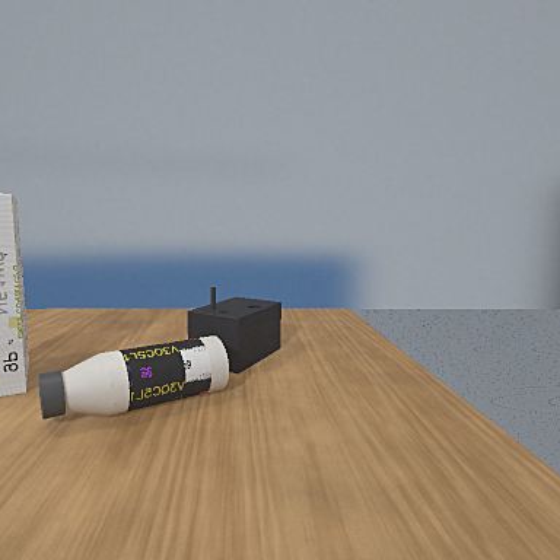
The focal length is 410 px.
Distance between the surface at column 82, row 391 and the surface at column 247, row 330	15.6 cm
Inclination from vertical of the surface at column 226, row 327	0°
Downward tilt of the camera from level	8°
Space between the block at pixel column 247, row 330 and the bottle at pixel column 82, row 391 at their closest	2.5 cm
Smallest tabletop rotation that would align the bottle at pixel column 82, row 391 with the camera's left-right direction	35°
